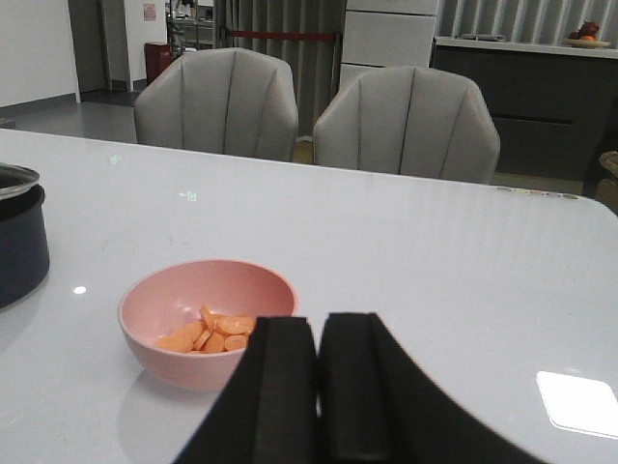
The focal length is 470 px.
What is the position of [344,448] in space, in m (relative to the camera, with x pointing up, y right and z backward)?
(-0.034, 0.006, -0.073)

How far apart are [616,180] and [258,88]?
115.5 cm

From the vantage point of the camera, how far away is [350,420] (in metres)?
0.077

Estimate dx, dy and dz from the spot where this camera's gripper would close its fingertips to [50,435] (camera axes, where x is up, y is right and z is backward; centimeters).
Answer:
(-11.0, -17.2, -20.1)

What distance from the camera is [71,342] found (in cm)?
40.6

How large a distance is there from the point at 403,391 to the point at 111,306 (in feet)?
1.408

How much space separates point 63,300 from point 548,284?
0.524 m

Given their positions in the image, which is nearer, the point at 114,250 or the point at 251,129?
the point at 114,250

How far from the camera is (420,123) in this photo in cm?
128.4

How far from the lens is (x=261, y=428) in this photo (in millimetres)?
74

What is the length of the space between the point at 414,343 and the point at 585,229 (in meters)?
0.450

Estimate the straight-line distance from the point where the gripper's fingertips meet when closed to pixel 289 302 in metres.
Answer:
0.277

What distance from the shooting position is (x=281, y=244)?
1.989ft

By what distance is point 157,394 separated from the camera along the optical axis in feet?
1.175

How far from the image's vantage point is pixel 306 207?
73.4 centimetres

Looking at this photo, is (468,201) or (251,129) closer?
(468,201)

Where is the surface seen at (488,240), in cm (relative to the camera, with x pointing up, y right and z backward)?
(-2.7, 25.3, -66.5)

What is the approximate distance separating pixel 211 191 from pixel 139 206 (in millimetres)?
121

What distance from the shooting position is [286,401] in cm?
8.1

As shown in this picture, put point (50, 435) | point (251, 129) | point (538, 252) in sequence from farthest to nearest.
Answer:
1. point (251, 129)
2. point (538, 252)
3. point (50, 435)

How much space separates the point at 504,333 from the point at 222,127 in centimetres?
113.0

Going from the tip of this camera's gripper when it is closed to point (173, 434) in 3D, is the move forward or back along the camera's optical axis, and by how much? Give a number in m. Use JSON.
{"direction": "forward", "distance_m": 0.210}

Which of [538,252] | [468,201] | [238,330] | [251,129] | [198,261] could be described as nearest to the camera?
[238,330]

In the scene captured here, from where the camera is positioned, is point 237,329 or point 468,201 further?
point 468,201

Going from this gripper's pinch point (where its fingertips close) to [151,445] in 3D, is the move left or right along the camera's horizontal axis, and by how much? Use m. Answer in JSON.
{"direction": "left", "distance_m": 0.105}

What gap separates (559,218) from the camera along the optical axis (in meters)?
0.762

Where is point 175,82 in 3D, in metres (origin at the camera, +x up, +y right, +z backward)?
(0.394, -0.373, -1.365)
